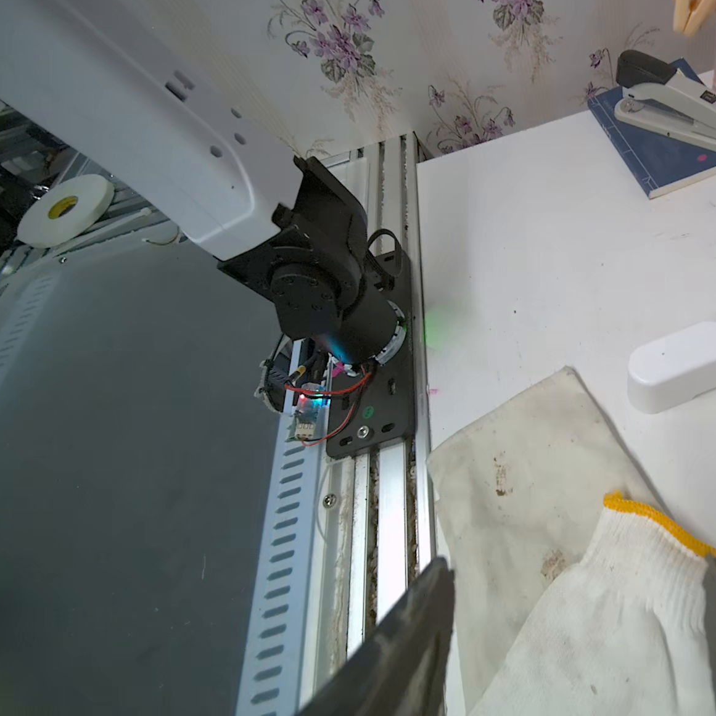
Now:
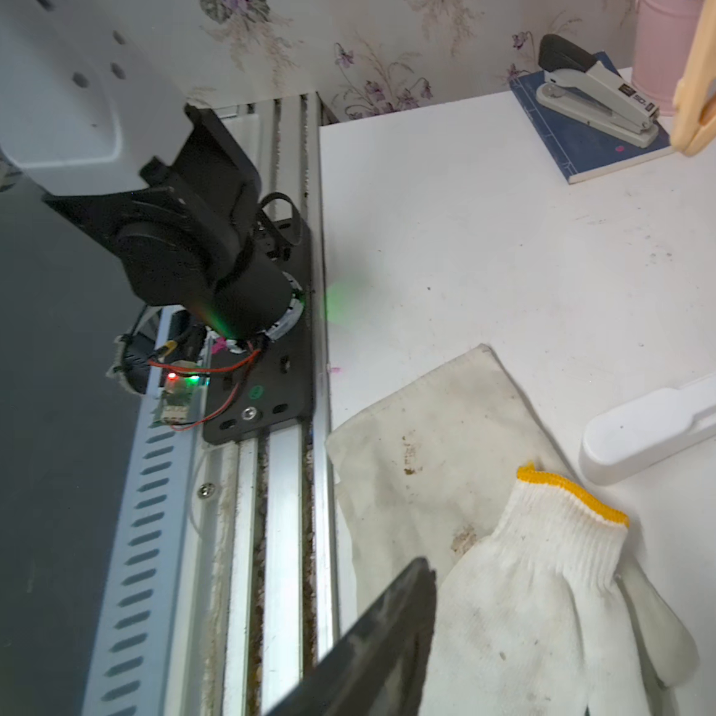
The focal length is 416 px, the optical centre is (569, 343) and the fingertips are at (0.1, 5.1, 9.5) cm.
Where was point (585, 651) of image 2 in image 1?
[678, 695]
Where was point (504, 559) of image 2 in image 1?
[593, 588]
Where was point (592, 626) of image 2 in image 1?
[685, 669]
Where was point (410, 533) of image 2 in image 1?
[503, 554]
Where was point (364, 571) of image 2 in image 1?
[463, 590]
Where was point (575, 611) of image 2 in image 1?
[667, 651]
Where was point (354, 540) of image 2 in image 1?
[453, 557]
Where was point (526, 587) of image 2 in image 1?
[616, 620]
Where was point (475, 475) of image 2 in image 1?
[562, 499]
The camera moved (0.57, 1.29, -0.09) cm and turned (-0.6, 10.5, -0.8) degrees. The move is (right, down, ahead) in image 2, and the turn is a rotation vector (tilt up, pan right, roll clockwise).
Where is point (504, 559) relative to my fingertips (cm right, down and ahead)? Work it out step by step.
In image 1: (593, 588)
Lens distortion: small, but non-square pixels can throw off triangulation
Depth by eye ≈ 24.7 cm
Right of the camera ≈ -3.9 cm
Down from the camera ≈ 11.9 cm
Offset = (right, down, depth) - fingertips = (-3.9, 11.9, 24.7) - (0.1, 5.1, 9.5) = (-4.0, 6.8, 15.2) cm
Is that point where the fingertips would close? no
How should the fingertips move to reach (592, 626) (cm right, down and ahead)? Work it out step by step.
In image 1: (685, 669)
Lens distortion: small, but non-square pixels can throw off triangulation
Depth by eye ≈ 22.9 cm
Right of the camera ≈ 1.2 cm
Down from the camera ≈ 14.5 cm
Offset = (right, down, depth) - fingertips = (1.2, 14.5, 22.9) - (0.1, 5.1, 9.5) = (1.1, 9.4, 13.4) cm
Is that point where the fingertips would close? no
